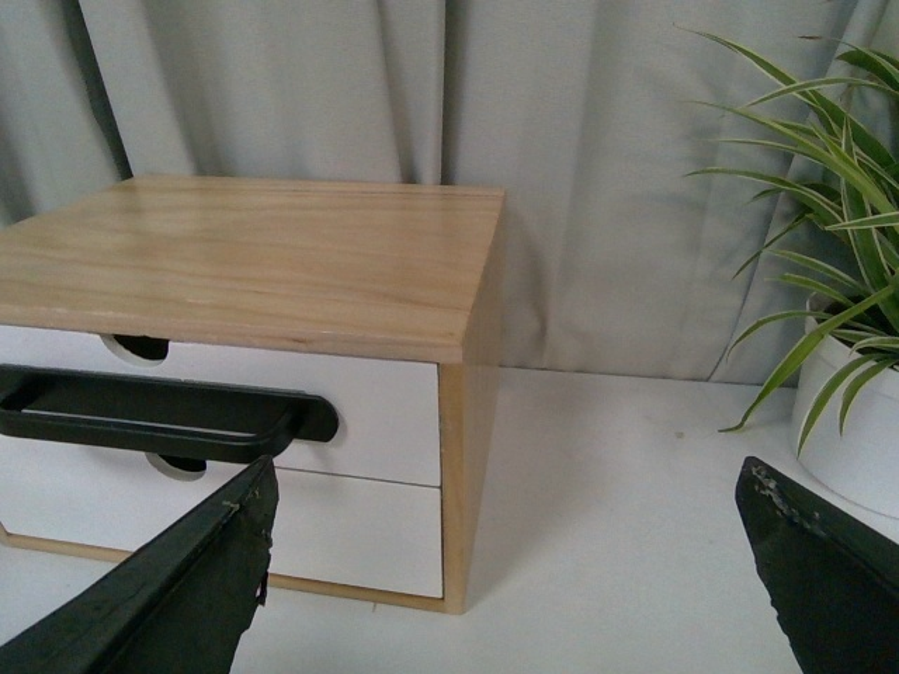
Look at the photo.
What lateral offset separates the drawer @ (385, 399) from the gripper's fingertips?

Looks like 40 millimeters left.

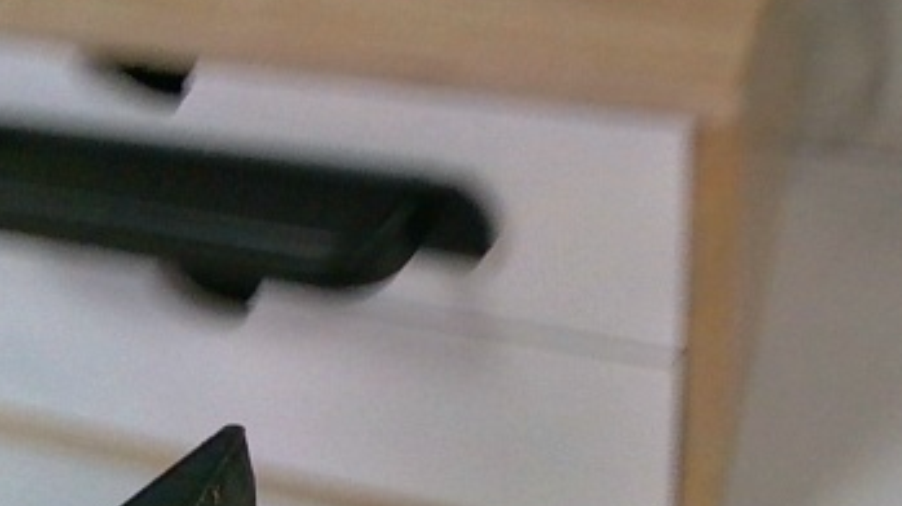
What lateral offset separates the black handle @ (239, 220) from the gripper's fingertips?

Looks like 98 millimeters left.

